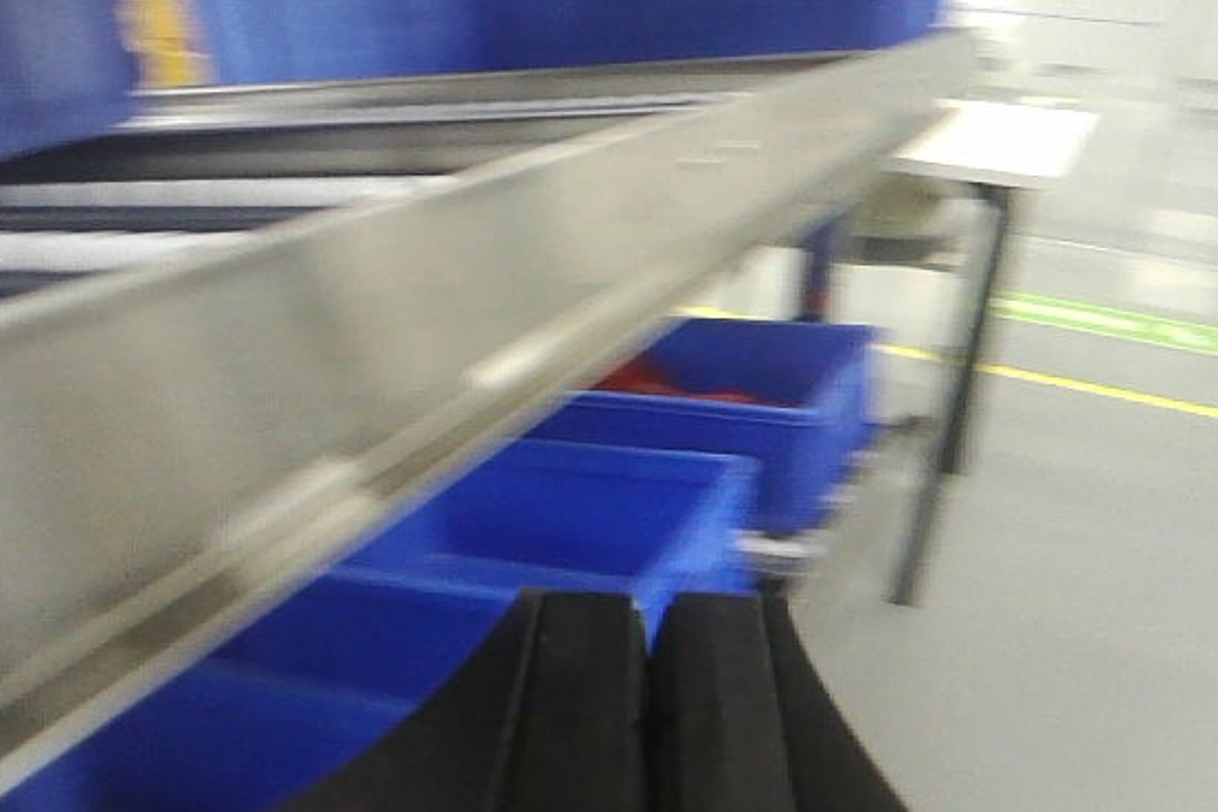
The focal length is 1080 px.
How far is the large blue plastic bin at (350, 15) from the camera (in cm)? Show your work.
True size ≈ 28.3 cm
Edges: (200, 23), (474, 10)
Size in pixels = √((474 - 200)² + (23 - 10)²) = 274 px
Distance from the camera = focal length × true size / size in pixels = 1080 × 28.3 / 274 = 111.5 cm
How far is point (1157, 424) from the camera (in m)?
2.572
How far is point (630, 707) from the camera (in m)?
0.098
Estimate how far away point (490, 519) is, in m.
1.056
